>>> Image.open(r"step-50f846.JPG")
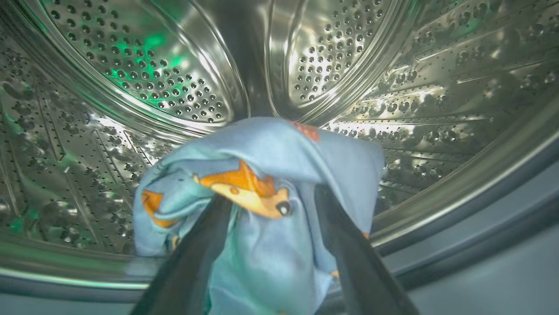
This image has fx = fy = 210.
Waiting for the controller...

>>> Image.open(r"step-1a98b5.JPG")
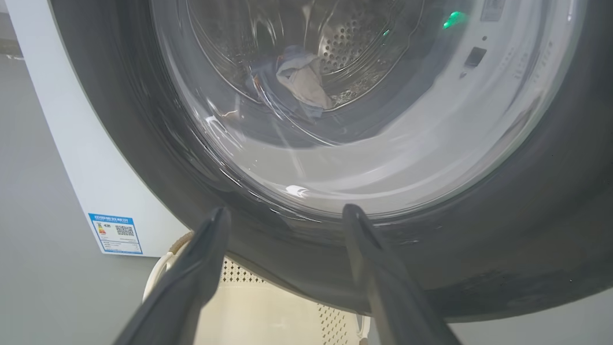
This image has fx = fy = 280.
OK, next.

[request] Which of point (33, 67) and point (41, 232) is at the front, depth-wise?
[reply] point (33, 67)
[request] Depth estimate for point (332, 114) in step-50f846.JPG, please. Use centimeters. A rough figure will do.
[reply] approximately 31 centimeters
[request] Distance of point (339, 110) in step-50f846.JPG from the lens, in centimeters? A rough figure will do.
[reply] approximately 31 centimeters
